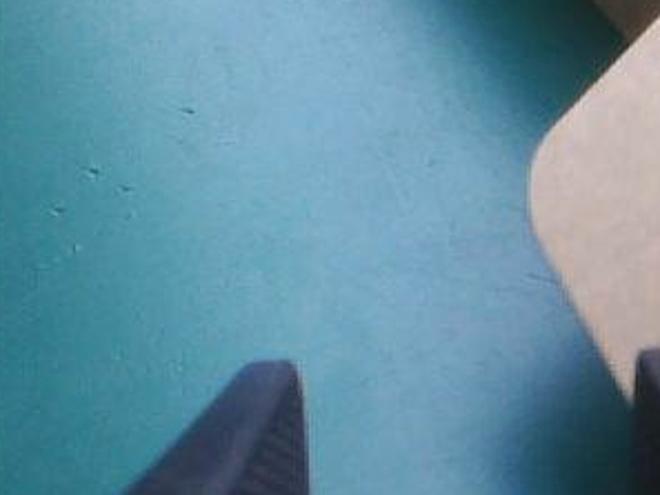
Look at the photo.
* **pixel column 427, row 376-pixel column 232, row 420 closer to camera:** pixel column 232, row 420
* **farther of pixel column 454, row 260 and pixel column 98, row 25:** pixel column 98, row 25
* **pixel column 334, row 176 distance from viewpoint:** 11.7 inches
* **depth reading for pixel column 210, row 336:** 11.0 inches
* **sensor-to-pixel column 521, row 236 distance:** 11.2 inches
